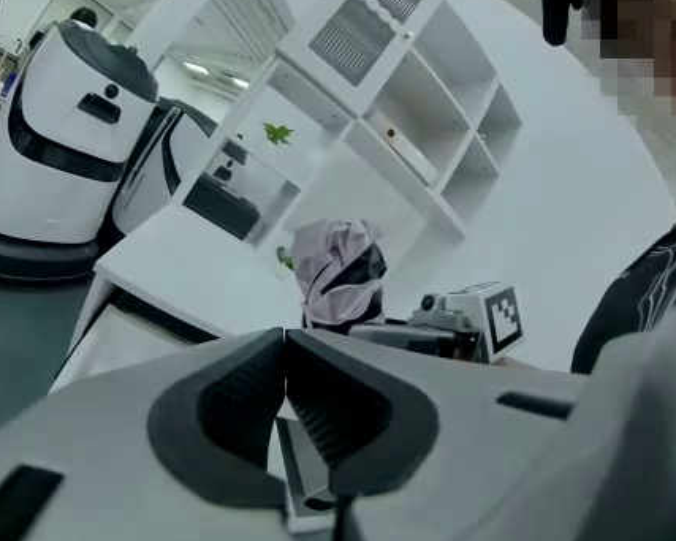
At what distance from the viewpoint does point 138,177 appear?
0.92m

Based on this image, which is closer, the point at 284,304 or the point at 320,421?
the point at 320,421

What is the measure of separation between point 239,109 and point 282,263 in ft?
1.43

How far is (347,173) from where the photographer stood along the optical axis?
43.55 inches

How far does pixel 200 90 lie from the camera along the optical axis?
381.7cm

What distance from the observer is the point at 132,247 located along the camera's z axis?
0.29 m

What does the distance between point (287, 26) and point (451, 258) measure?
8.062 ft

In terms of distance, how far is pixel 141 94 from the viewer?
1.733ft

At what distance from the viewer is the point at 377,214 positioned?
3.876 feet

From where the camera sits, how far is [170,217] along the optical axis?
0.45 m

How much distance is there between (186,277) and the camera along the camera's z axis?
350mm

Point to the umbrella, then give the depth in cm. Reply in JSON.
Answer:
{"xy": [339, 269], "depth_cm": 21.0}

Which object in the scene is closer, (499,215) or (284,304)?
(284,304)

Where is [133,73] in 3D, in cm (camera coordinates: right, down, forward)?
(-69.3, -67.4, 44.7)

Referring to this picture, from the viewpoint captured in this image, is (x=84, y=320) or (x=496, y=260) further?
(x=496, y=260)

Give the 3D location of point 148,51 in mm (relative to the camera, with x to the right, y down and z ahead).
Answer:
(-1107, -1316, 751)

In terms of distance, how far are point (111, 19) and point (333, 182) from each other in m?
6.10

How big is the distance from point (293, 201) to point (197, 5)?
162.6 centimetres
